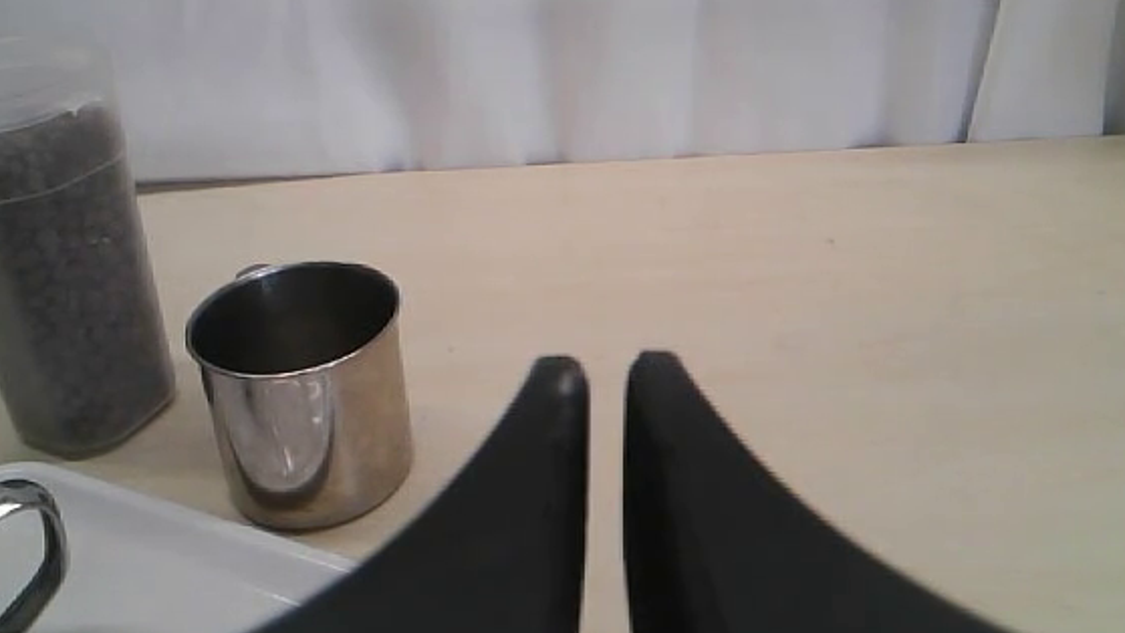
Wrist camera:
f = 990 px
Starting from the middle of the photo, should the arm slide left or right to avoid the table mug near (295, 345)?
right
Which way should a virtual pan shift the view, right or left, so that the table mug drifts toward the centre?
left
